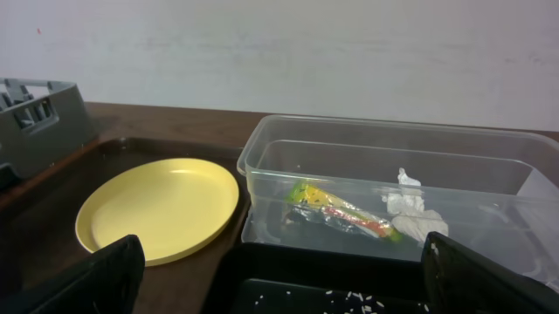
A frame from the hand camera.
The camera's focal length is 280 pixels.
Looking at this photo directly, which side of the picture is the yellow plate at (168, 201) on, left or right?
left
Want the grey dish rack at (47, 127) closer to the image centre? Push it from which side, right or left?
left
